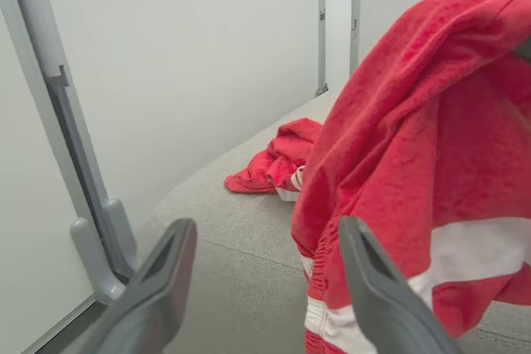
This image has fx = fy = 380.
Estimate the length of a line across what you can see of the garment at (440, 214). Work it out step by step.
Physical size ≈ 18.7 cm
Edge pixels: (410, 8), (459, 335)
Size in the image = √((459 − 410)² + (335 − 8)²) = 331 px
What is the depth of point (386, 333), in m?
0.071
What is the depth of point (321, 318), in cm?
21.0
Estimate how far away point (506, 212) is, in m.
0.207
